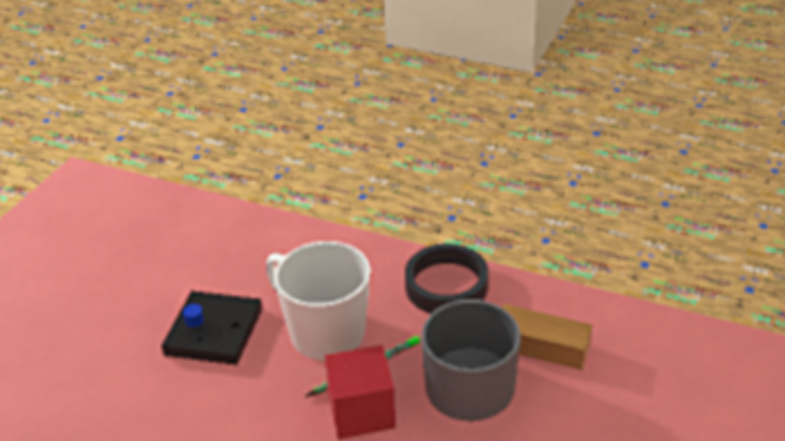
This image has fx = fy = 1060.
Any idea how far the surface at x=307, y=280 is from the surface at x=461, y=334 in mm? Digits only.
178
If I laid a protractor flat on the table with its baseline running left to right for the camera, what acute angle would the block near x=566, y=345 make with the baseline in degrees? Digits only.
22
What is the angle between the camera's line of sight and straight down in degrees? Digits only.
51
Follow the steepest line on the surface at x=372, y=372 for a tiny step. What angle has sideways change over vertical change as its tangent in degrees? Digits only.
90
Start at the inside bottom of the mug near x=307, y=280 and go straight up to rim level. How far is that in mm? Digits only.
77
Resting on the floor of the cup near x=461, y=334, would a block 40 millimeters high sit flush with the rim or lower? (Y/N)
Y
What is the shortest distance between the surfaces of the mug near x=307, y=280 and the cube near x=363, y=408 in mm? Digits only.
40
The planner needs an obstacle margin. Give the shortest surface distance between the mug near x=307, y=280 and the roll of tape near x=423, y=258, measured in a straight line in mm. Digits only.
55
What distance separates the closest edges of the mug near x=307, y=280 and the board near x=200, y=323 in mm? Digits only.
17
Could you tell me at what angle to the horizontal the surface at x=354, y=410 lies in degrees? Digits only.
90
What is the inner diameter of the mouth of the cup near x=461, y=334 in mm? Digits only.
89
